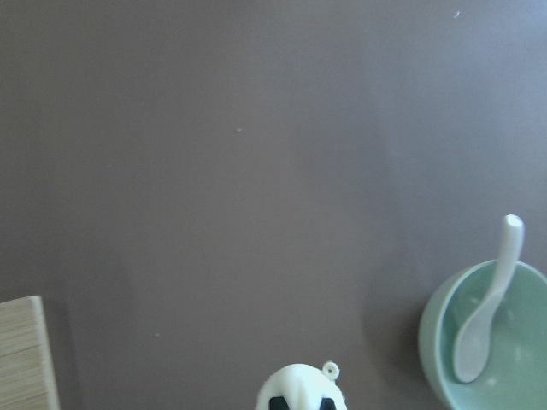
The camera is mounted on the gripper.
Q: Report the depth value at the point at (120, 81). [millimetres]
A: 321 mm or so.
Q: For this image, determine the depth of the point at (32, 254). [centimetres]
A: Estimated at 28.3 cm.
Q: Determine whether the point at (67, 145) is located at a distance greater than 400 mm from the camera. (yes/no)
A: No.
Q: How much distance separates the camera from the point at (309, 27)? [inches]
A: About 14.8 in from the camera.
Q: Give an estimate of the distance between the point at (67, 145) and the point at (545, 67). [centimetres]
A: About 50.4 cm, straight-line.
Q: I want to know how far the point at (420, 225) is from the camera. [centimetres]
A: It's about 37.1 cm away.
